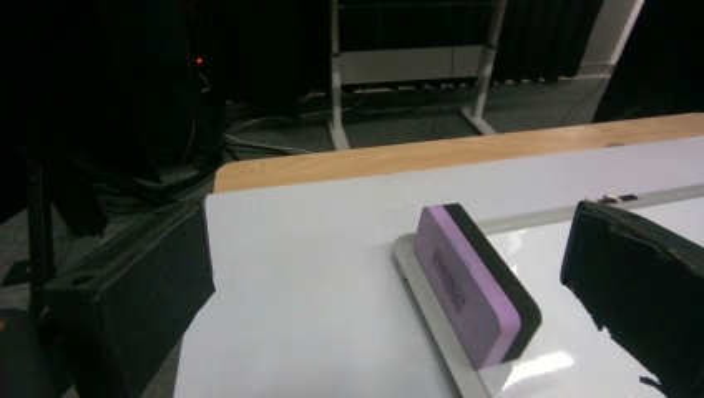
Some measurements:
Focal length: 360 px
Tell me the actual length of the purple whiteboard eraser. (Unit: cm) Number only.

10.7

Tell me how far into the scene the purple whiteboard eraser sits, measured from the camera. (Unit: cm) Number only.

19.8

